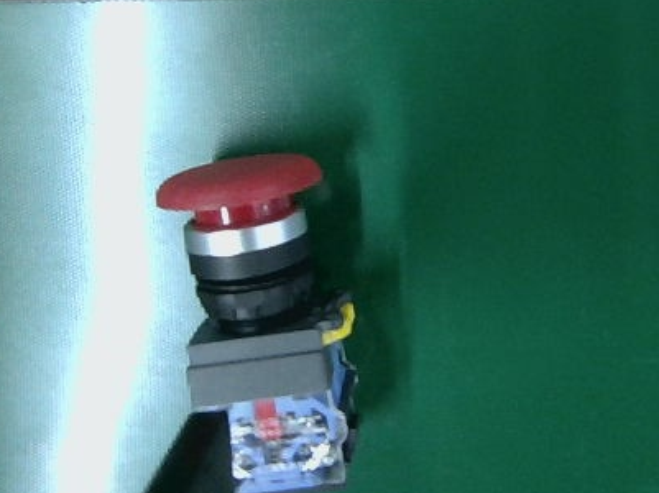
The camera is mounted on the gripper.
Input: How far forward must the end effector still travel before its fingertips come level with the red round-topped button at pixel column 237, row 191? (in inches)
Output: 0.8 inches ahead.
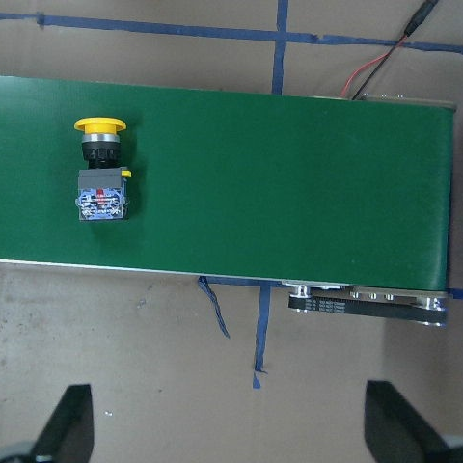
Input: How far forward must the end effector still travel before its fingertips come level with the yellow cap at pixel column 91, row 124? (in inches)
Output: 7.6 inches ahead.
